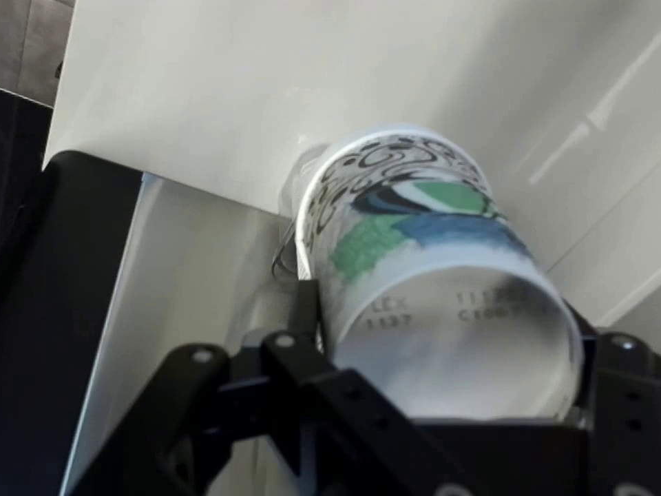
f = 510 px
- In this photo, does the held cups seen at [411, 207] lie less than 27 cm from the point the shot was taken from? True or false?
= true
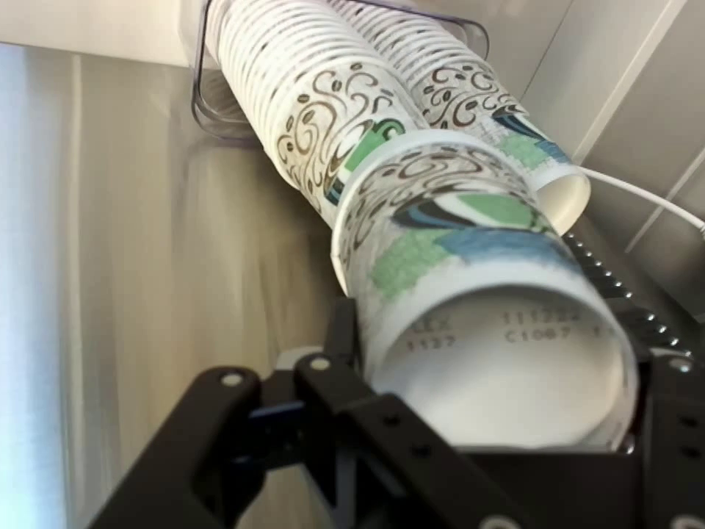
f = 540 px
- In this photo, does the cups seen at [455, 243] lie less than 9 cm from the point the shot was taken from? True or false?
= false
